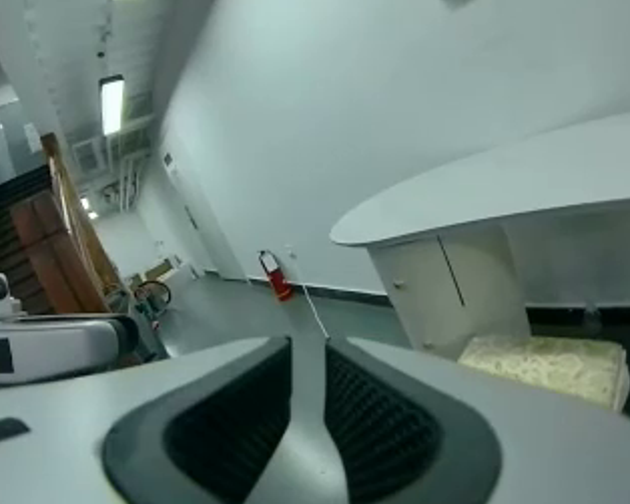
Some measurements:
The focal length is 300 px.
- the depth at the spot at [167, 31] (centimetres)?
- That's 185.2cm.
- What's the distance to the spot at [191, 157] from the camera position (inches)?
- Depth: 103.1in.
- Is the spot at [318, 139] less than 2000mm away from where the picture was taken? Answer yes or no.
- yes
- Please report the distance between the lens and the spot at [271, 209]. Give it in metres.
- Roughly 2.103m from the viewpoint.
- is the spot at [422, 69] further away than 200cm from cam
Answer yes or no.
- no
